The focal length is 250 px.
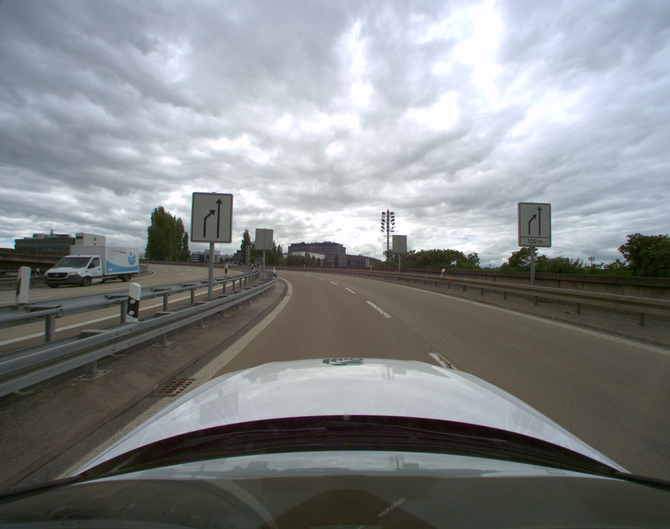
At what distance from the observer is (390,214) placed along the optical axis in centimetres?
5471

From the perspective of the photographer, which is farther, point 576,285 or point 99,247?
point 99,247

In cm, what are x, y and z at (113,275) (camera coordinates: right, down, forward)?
(-1770, 98, 1959)

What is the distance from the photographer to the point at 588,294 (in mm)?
6161

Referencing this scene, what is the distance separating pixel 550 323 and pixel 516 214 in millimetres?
4646

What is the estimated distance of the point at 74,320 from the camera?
19.6ft

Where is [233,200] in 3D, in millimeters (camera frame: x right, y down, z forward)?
(-3512, -2035, 8281)

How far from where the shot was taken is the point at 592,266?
4555 cm

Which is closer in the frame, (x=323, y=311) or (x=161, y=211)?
(x=323, y=311)

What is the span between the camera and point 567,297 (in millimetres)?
6672

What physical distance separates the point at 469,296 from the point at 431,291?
8.11 feet

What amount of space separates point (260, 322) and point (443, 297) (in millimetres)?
7369

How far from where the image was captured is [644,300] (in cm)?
506

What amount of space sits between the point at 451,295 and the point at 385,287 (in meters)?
4.85

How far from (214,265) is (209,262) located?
5491 millimetres

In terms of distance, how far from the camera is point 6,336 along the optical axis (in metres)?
4.63

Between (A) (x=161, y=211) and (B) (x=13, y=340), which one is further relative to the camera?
(A) (x=161, y=211)

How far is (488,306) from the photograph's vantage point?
820 cm

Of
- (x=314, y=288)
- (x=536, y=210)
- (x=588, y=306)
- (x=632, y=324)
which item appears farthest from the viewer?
(x=314, y=288)

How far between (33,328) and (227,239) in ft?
14.9

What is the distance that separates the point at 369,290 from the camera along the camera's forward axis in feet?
45.4

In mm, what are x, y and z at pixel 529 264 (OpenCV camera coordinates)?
(34017, 278, 44902)

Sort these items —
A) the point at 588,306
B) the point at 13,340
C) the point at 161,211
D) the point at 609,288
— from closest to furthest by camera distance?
the point at 13,340
the point at 609,288
the point at 588,306
the point at 161,211
